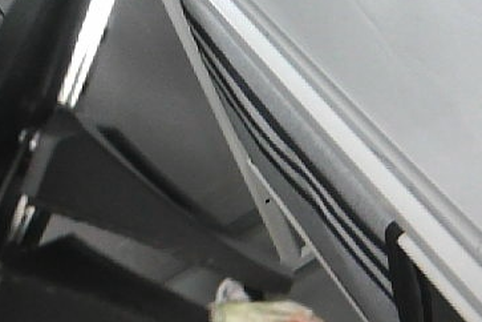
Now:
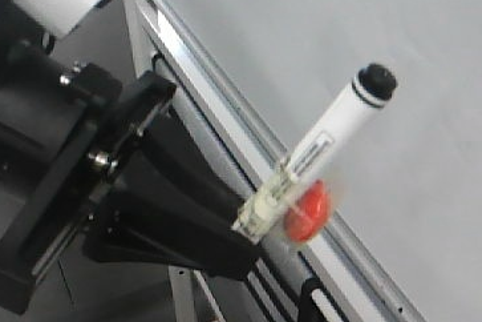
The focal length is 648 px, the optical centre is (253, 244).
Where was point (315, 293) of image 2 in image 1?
[402, 240]
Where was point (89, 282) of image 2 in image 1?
hidden
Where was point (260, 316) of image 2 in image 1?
[350, 255]
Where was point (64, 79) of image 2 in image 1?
moved
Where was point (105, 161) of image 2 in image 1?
moved
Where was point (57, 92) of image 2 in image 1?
moved
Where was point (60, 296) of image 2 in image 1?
hidden
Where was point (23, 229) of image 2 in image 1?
moved
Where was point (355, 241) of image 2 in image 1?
[432, 190]
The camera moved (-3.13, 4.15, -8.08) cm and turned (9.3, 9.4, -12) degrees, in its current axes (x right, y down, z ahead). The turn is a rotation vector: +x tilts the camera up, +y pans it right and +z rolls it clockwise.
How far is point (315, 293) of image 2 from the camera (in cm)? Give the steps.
Match in image 1: (402, 240)
Lens distortion: small
Without the rotation = (402, 240) rotated by (-9.3, -9.4, 12) degrees = (282, 364)
Disparity in y = 364 - 293 = 71 px
Pixels from centre = 364 - 244 = 120 px
Depth = (focal length * move down - pixels from centre * move ahead) / disparity = (648 * 4.15 - 120 * (-8.08)) / 71 = (2689.2 - (-969.6)) / 71 = 3658.8 / 71 = 51.5 cm
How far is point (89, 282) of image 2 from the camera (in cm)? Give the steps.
Match in image 1: hidden, so can't triangulate
Depth ~ 135.4 cm
